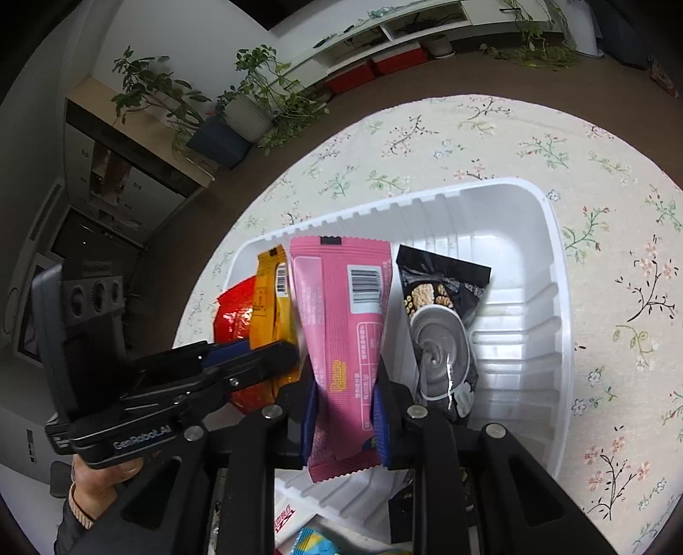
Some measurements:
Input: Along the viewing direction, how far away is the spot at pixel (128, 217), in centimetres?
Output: 317.6 cm
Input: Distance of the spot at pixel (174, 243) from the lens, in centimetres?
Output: 244.1 cm
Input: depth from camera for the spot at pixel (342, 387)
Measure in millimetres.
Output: 98 mm
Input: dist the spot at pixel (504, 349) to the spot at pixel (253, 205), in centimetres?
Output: 35.4 cm
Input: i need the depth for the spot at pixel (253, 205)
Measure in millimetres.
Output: 349 mm
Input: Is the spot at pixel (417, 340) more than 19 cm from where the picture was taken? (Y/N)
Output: N
